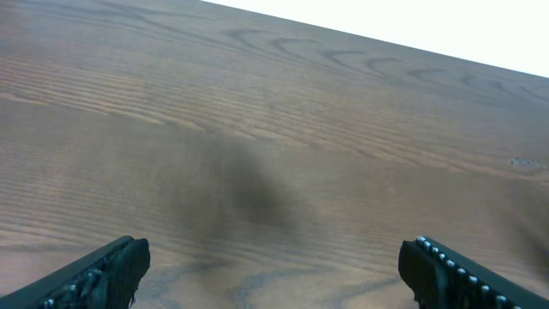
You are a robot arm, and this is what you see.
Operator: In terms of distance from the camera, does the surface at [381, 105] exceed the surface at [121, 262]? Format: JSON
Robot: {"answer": true}
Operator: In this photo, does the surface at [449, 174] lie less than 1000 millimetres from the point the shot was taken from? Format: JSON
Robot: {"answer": true}
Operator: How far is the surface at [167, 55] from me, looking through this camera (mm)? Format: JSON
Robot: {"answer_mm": 484}
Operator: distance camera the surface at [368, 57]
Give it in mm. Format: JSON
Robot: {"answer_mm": 604}
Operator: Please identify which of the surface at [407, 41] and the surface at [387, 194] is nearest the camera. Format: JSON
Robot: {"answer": "surface at [387, 194]"}
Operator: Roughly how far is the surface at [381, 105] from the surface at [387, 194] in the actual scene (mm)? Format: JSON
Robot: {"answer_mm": 191}
